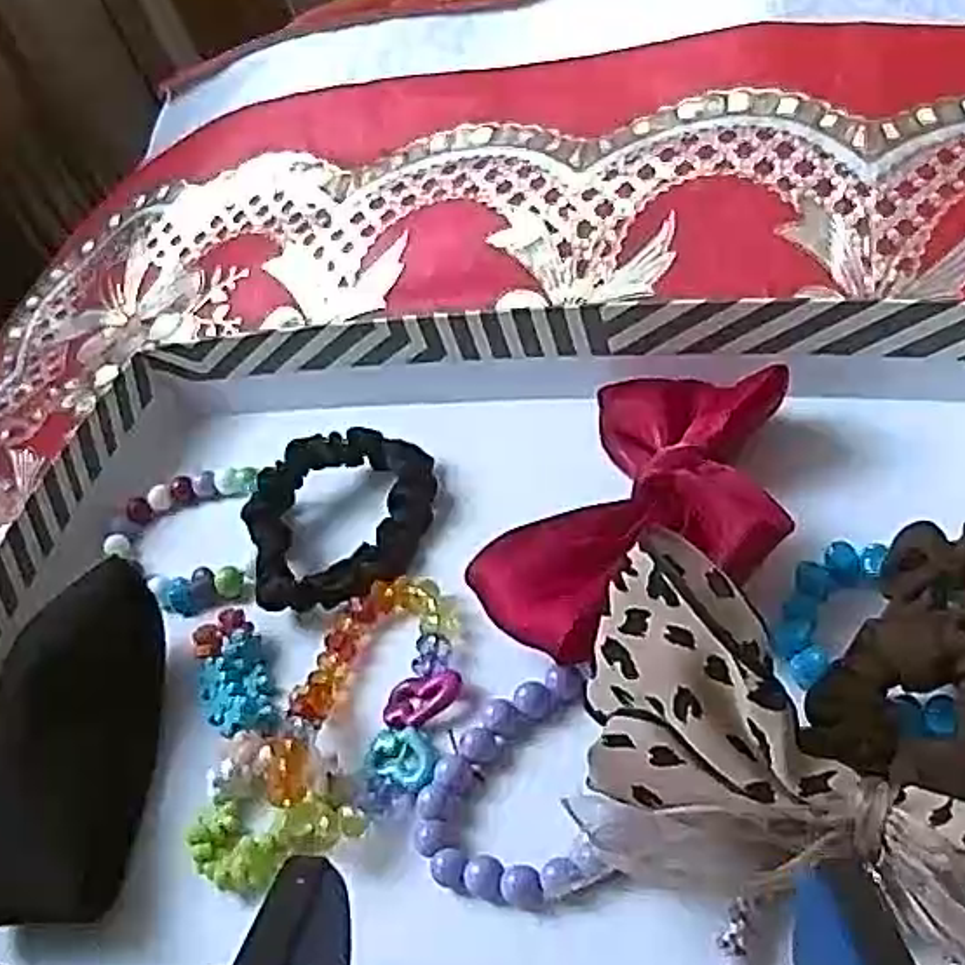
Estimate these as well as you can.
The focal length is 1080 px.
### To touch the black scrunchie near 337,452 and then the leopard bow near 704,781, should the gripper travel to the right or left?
right

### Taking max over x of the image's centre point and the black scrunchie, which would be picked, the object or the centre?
the centre

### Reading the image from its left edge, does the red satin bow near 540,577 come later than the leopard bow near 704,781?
no

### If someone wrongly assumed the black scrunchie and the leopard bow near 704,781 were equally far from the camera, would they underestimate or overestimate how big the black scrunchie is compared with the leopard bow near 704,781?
underestimate

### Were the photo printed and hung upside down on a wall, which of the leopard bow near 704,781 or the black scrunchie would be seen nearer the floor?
the black scrunchie

